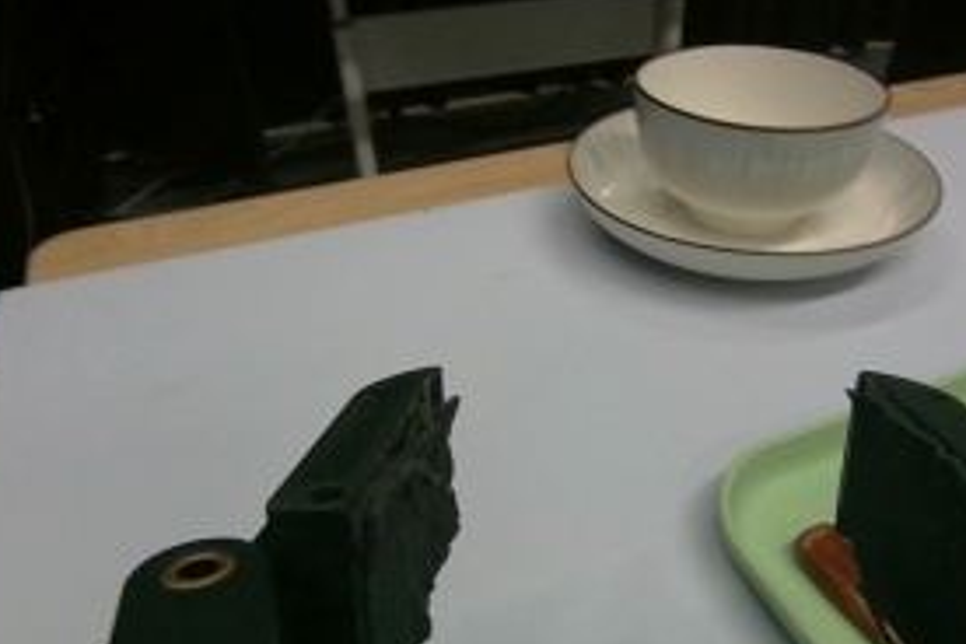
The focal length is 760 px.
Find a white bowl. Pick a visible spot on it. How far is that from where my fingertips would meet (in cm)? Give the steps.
Where the fingertips would meet: at (642, 453), depth ≈ 11.4 cm
White bowl: at (782, 148), depth ≈ 31.0 cm
Forward = object depth − fingertip depth = 31.0 − 11.4 = 19.6 cm
Right of the fingertips ≈ 7.4 cm
Down from the fingertips ≈ -11.2 cm
Straight-line distance = √(forward² + right² + down²) = √(19.6² + 7.4² + (-11.2)²) = 23.8 cm
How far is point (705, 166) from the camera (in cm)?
32.7
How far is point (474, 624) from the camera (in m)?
0.217
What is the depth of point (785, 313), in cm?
33.4
